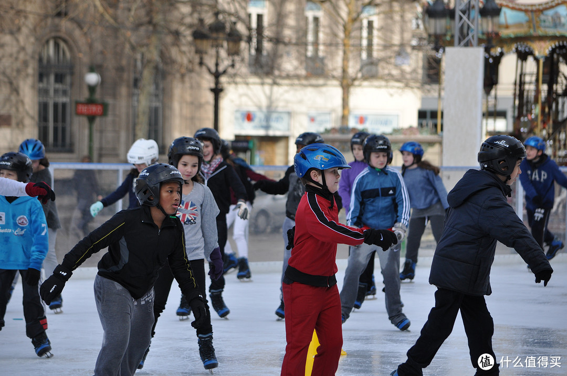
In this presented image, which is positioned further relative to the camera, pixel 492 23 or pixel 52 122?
pixel 52 122

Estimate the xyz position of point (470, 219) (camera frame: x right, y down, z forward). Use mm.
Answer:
(1118, 188, 8085)

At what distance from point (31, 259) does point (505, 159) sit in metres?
3.79

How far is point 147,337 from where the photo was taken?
758 cm

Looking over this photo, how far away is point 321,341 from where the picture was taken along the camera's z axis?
7920mm

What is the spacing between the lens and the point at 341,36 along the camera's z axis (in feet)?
184

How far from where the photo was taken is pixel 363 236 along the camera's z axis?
7.66 meters

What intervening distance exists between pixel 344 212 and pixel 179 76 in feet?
102

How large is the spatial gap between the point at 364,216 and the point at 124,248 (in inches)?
202

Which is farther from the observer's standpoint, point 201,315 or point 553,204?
point 553,204

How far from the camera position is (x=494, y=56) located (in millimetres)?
34552

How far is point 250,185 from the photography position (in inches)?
621

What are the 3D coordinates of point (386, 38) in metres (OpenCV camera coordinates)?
(4.24, -6.17, 55.57)

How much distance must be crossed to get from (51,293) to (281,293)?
689 cm

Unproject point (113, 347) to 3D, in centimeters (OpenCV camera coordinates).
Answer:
(-89, 84, 711)

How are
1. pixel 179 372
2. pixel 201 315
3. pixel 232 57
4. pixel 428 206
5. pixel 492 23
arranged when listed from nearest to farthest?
pixel 201 315, pixel 179 372, pixel 428 206, pixel 492 23, pixel 232 57

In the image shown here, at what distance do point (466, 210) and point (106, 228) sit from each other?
2.23 m

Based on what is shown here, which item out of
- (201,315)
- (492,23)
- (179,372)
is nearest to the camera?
(201,315)

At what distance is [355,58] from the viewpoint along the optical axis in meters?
54.1

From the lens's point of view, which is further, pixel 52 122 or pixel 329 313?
pixel 52 122

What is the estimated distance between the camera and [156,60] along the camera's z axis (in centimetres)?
4140

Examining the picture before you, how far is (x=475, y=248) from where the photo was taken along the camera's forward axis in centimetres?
809

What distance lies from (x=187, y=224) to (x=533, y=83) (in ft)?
88.6
